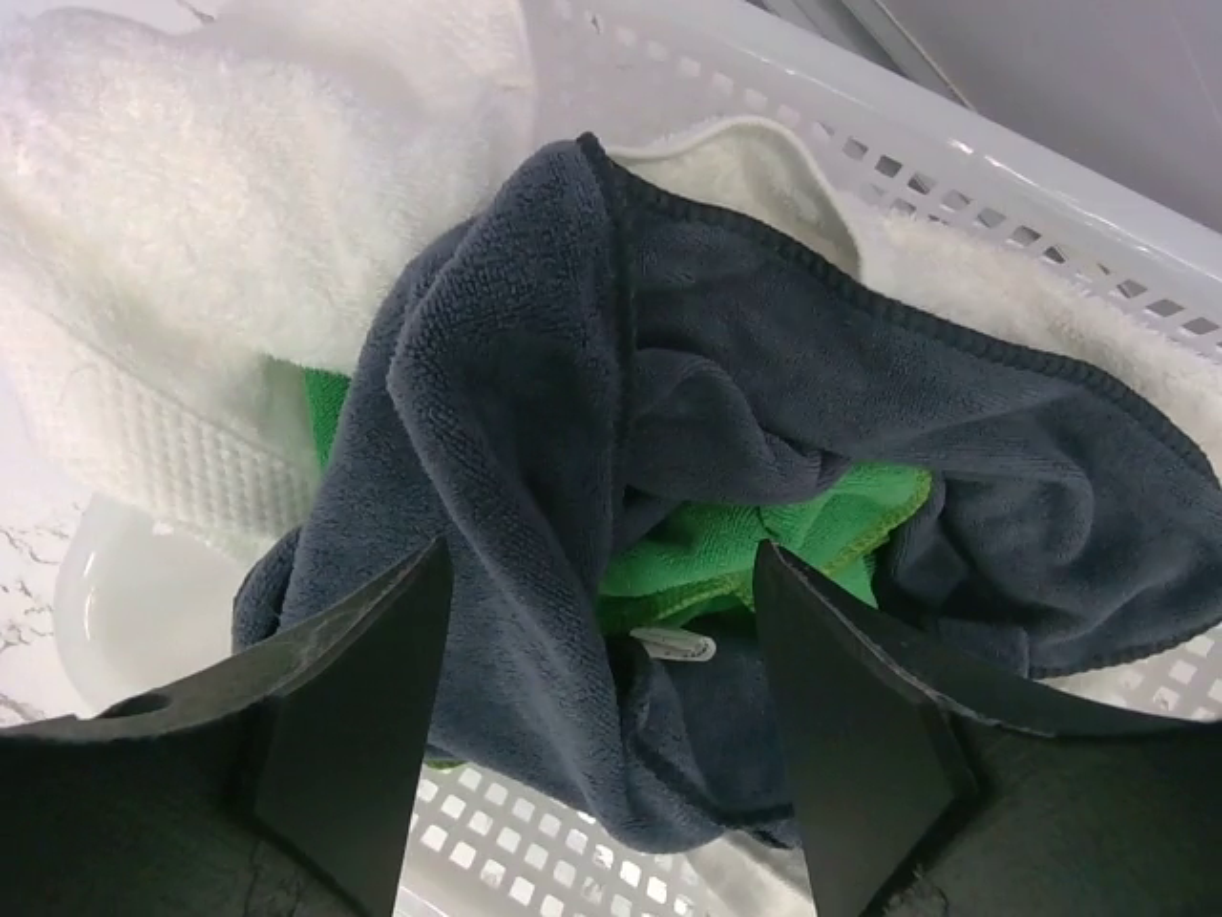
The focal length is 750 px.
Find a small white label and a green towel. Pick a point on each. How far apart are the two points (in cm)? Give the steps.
Small white label: at (663, 644), depth ≈ 21.0 cm
Green towel: at (690, 572), depth ≈ 20.2 cm
Difference across the image ≈ 2.3 cm
Depth difference = 21.0 - 20.2 = 0.8 cm
Distance = √(difference across the image² + depth difference²) = √(2.3² + 0.8²) = 2.4 cm
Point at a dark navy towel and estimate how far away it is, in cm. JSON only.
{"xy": [608, 352], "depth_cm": 15.8}
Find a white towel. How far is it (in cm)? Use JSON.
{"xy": [222, 190], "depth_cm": 17.0}
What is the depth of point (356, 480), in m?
0.171
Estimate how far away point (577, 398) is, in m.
0.164
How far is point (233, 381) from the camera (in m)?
0.208
